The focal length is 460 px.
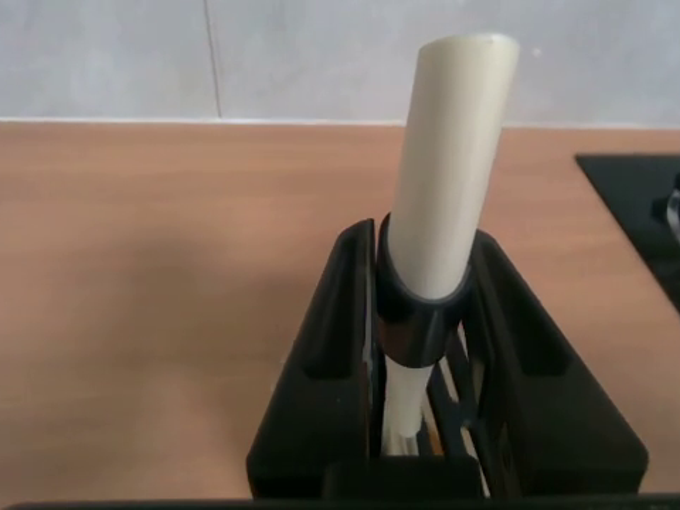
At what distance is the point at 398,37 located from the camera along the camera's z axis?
1.588ft

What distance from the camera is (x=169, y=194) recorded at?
457 mm

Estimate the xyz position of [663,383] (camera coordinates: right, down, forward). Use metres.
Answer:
(0.264, 0.105, 0.349)

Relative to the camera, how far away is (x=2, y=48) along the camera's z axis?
485mm

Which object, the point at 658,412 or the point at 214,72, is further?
the point at 214,72

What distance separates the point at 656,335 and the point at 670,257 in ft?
0.334

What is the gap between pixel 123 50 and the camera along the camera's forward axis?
493 mm

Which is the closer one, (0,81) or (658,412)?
(658,412)

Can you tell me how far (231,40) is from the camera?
0.488m

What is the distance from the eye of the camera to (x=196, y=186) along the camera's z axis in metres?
0.470

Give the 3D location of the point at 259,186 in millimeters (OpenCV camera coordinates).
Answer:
(-79, -69, 477)

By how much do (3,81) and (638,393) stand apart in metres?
0.668

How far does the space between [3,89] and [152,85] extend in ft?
0.478

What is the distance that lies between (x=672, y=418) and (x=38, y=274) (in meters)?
0.508

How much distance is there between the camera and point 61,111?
0.530 meters

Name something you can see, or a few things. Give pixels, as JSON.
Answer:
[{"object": "utensil", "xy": [446, 155]}]

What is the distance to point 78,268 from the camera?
39.2 cm
